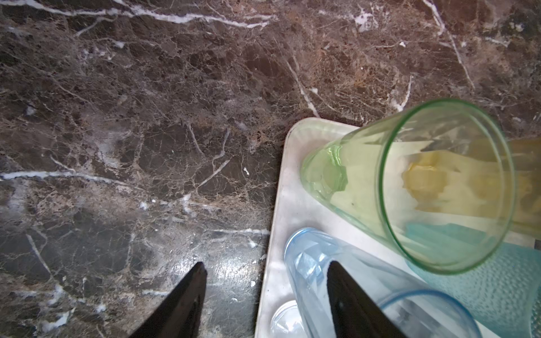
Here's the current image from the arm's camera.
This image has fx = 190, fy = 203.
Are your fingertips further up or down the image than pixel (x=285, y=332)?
up

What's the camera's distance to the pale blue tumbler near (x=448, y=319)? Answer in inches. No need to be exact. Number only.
4

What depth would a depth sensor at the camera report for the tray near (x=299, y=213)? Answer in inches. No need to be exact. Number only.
9

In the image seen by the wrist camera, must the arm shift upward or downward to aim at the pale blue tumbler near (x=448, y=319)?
down

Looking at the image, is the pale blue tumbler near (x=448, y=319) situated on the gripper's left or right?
right

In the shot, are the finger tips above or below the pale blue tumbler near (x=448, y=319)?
above

